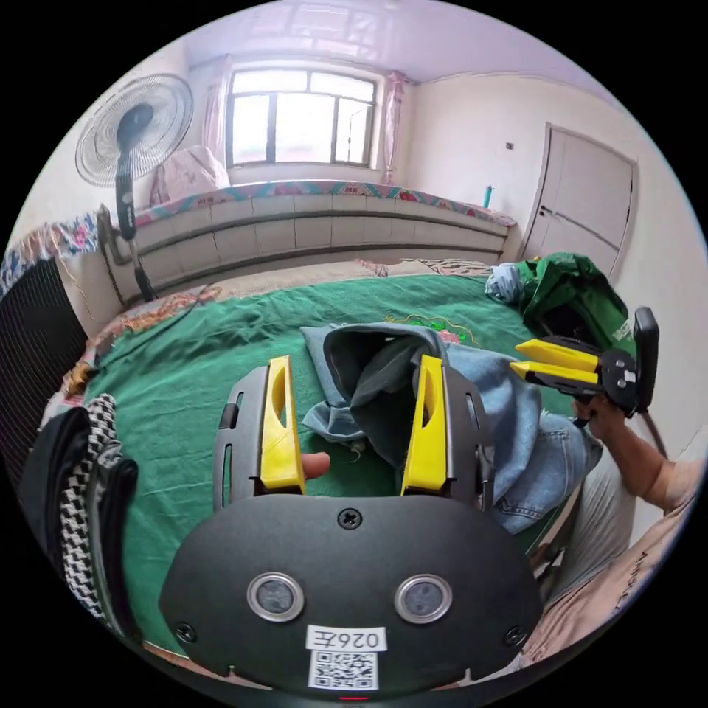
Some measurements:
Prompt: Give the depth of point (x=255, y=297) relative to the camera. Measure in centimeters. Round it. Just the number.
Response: 72

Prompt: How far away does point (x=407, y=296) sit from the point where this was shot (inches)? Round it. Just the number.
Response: 32

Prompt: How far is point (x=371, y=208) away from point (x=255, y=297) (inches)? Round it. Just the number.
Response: 57

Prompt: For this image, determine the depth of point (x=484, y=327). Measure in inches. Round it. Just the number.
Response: 28

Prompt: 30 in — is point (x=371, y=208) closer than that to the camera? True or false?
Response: False

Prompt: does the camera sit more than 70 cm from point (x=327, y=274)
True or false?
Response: True

